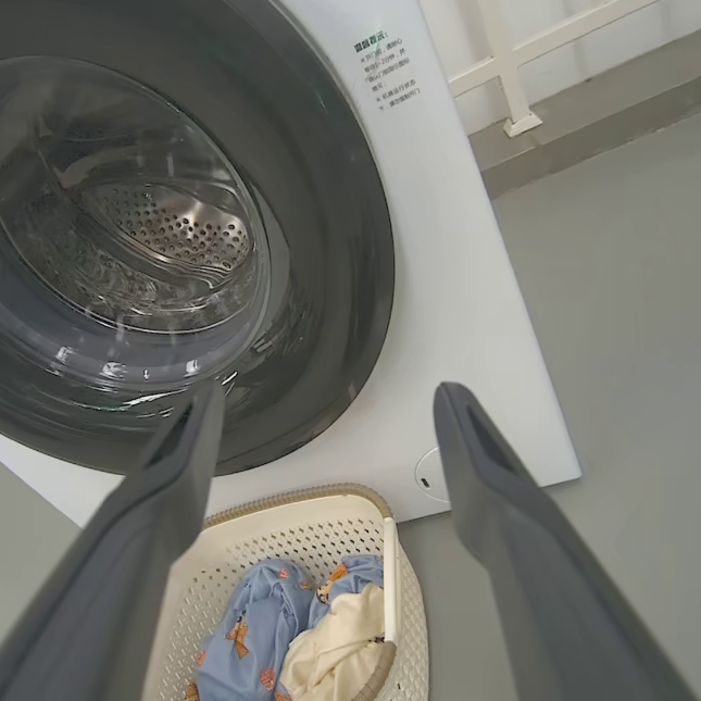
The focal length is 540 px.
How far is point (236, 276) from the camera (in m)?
0.49
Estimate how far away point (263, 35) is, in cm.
28.8
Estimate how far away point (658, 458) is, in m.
0.55
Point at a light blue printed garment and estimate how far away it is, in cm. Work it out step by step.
Location: (271, 601)
Opposite edges: (222, 620), (285, 651)
Span in pixels = √((285 − 222)² + (651 − 620)²) = 70 px
Real span ≈ 7.4 cm
Distance = focal length × real span / span in pixels = 540 × 7.4 / 70 = 57.1 cm
